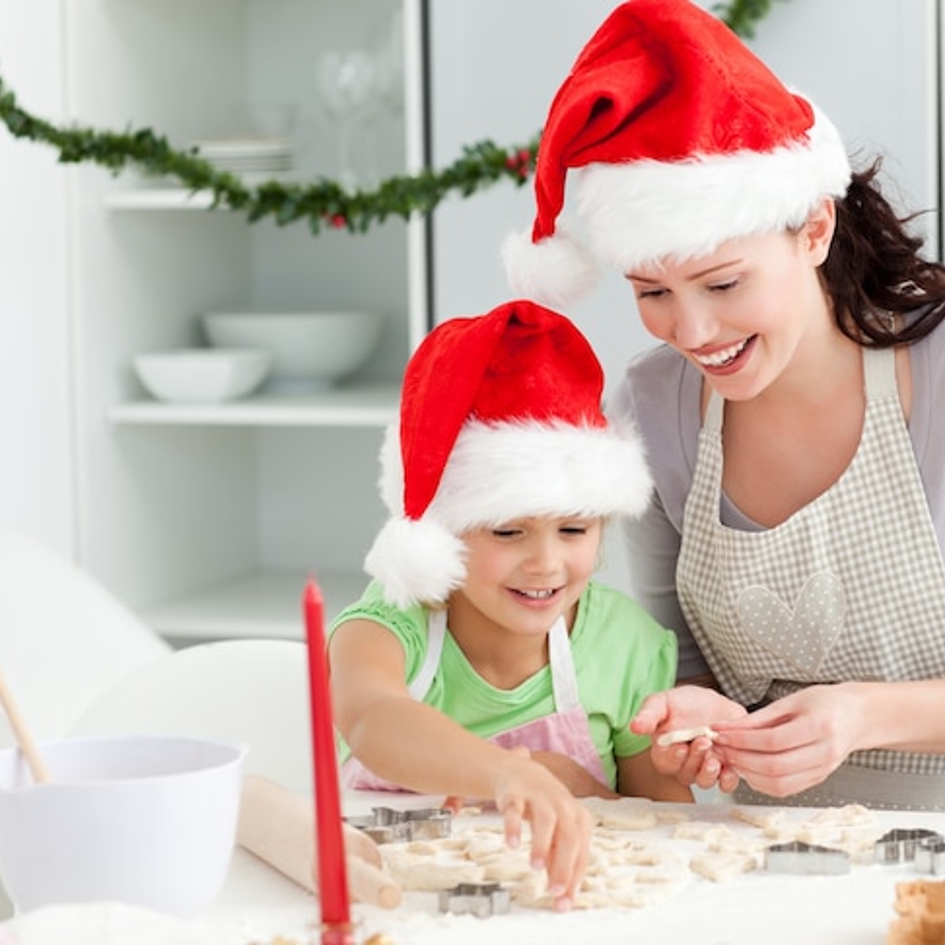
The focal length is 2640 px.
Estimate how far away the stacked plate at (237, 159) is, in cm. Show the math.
Opposite edges: (199, 156), (293, 153)
True span ~ 15.5 cm
Span in pixels = sqrt((293 - 199)**2 + (156 - 153)**2) = 94 px
Depth = focal length * true span / span in pixels = 2640 * 15.5 / 94 = 435.3 cm
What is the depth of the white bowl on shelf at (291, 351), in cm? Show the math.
Opposite edges: (204, 332), (382, 330)
True span ~ 30.8 cm
Span in pixels = sqrt((382 - 204)**2 + (332 - 330)**2) = 178 px
Depth = focal length * true span / span in pixels = 2640 * 30.8 / 178 = 456.8 cm
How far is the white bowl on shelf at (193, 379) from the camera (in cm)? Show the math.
Opposite edges: (134, 370), (269, 370)
True span ~ 22.0 cm
Span in pixels = 269 - 134 = 135 px
Depth = focal length * true span / span in pixels = 2640 * 22.0 / 135 = 430.2 cm
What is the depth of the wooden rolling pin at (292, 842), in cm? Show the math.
Opposite edges: (240, 804), (401, 899)
True span ~ 15.9 cm
Span in pixels = sqrt((401 - 240)**2 + (899 - 804)**2) = 187 px
Depth = focal length * true span / span in pixels = 2640 * 15.9 / 187 = 224.5 cm
